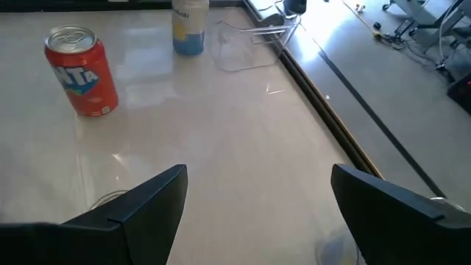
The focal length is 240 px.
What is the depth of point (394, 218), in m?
0.069
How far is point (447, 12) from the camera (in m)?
2.716
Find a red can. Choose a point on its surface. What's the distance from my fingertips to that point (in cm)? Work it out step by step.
Where the fingertips would meet: at (263, 173), depth ≈ 10.9 cm
Red can: at (74, 50), depth ≈ 28.1 cm
Forward = object depth − fingertip depth = 28.1 − 10.9 = 17.2 cm
Right of the fingertips ≈ -20.7 cm
Down from the fingertips ≈ -11.6 cm
Straight-line distance = √(forward² + right² + down²) = √(17.2² + (-20.7)² + (-11.6)²) = 29.3 cm
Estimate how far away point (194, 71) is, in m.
0.482
